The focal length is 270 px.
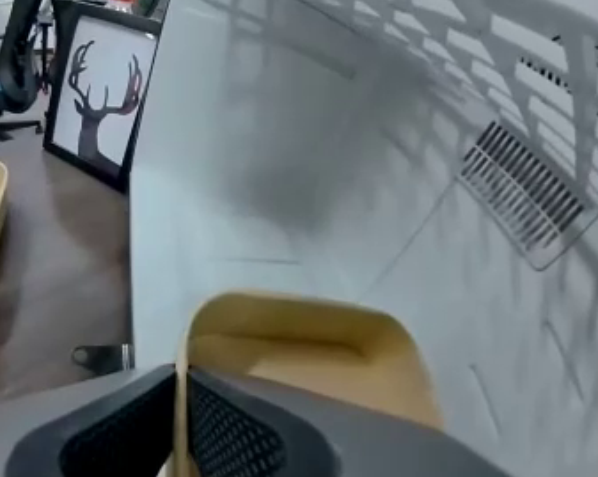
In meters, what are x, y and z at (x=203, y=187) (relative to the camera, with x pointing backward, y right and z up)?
(-0.277, -0.101, 0.057)

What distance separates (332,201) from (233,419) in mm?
257

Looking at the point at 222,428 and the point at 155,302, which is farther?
the point at 155,302

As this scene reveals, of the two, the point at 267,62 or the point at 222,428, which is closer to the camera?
the point at 222,428

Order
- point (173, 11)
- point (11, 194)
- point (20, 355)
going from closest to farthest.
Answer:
point (20, 355), point (173, 11), point (11, 194)

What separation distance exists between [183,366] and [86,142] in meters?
0.315

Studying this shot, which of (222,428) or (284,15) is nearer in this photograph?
(222,428)

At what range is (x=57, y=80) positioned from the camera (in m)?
0.211

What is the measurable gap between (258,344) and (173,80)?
0.217 meters

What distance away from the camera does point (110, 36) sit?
0.202m

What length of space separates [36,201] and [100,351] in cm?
20.2

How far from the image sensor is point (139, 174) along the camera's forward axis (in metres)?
0.238

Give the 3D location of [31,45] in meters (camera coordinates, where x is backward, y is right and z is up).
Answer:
(-0.655, -1.130, 0.958)

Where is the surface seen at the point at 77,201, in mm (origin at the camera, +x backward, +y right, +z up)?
(-234, -247, 45)

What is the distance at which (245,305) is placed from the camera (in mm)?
138

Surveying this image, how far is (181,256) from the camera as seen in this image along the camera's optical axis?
207 millimetres

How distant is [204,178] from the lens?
0.277 m

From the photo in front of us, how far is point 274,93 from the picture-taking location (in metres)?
0.241

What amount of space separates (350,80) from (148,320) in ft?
0.941

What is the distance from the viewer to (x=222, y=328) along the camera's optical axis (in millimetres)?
135

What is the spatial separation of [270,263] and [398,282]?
115mm

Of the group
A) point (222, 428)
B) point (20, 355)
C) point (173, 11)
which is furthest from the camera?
point (173, 11)

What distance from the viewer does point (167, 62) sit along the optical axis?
0.591 ft
